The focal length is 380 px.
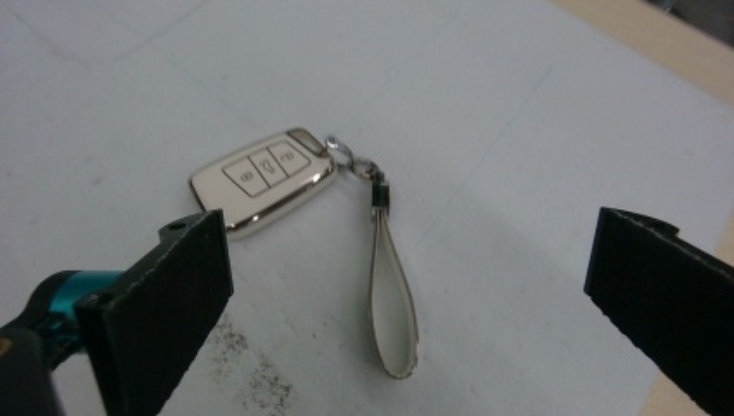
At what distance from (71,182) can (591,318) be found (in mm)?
267

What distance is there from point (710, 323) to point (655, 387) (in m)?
0.144

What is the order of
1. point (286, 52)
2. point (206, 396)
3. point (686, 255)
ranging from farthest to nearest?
1. point (286, 52)
2. point (206, 396)
3. point (686, 255)

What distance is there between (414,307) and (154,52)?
21.0 centimetres

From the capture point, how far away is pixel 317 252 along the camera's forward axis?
0.606ft

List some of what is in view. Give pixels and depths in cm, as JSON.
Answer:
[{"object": "silver-white car key fob", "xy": [262, 179], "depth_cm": 18.1}]

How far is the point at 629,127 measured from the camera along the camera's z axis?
0.222 m

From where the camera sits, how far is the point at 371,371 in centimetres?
16.6

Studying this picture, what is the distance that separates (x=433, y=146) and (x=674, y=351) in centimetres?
15.3

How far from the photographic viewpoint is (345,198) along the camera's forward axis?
0.196 metres

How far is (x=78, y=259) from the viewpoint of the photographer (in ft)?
0.581

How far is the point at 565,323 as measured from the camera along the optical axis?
17.8cm

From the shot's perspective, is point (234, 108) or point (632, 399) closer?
point (632, 399)

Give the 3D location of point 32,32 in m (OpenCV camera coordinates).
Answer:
(-0.200, -0.105, 0.224)

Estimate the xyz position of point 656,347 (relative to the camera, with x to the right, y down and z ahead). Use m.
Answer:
(0.058, 0.028, 0.075)

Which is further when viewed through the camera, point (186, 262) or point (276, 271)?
point (276, 271)

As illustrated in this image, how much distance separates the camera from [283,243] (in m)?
0.185

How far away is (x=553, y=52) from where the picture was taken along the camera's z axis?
240 mm
